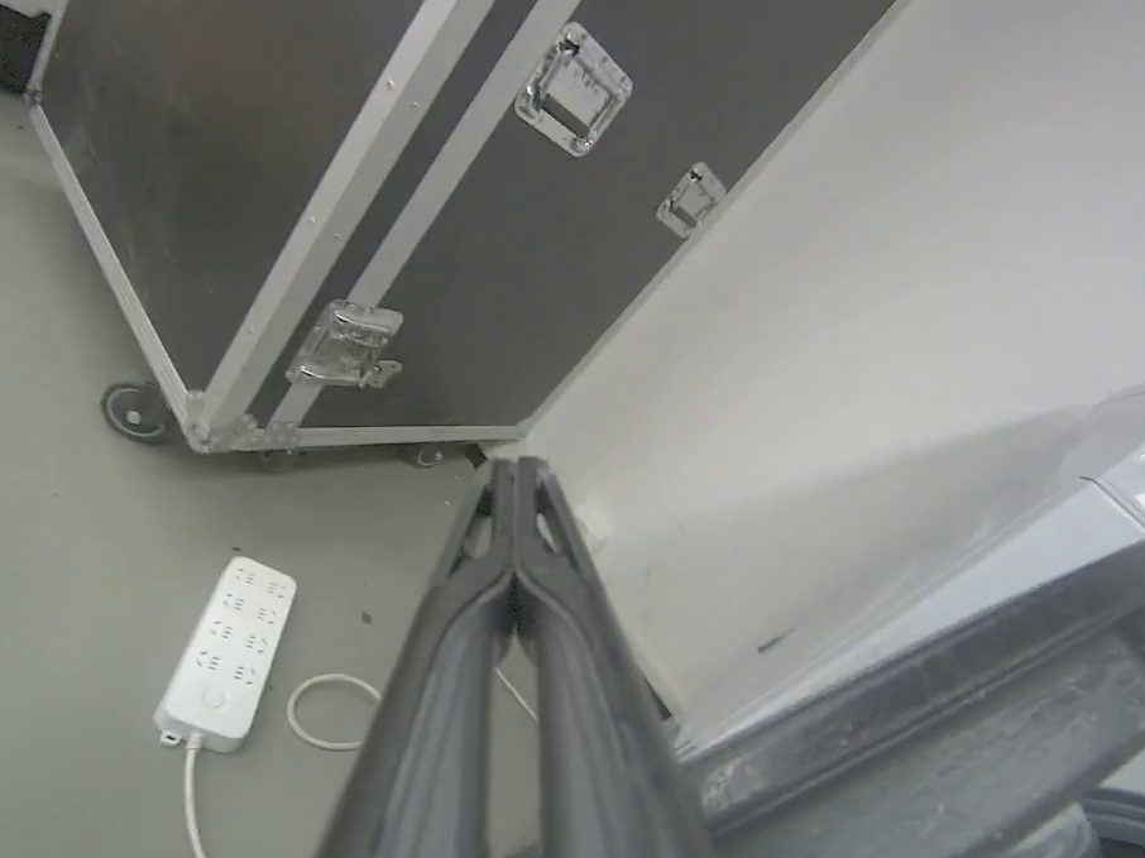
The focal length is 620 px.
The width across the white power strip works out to 9.8 cm.
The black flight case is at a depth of 75.4 cm.
